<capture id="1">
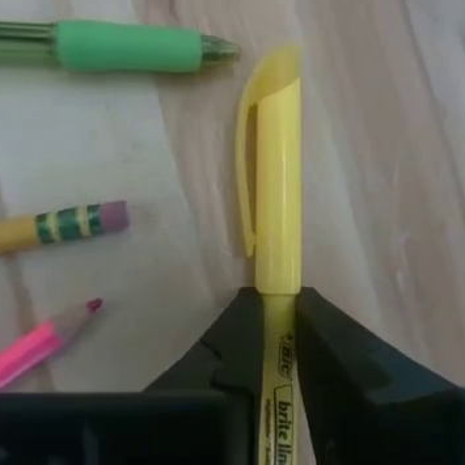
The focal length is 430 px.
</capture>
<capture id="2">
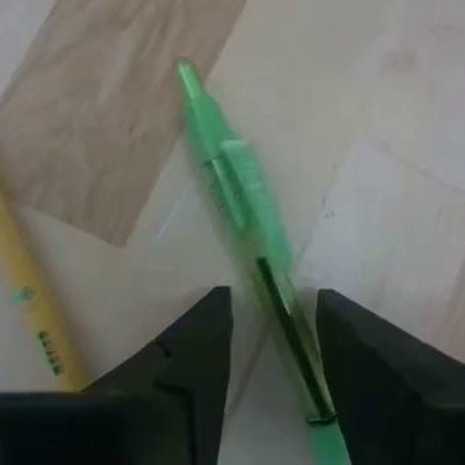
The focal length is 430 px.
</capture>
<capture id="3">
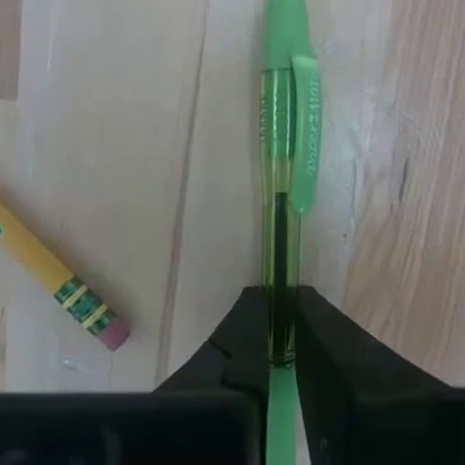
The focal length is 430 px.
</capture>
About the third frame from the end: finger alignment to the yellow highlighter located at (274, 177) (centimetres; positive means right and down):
-0.1, -3.2
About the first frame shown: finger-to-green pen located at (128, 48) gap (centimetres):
7.2
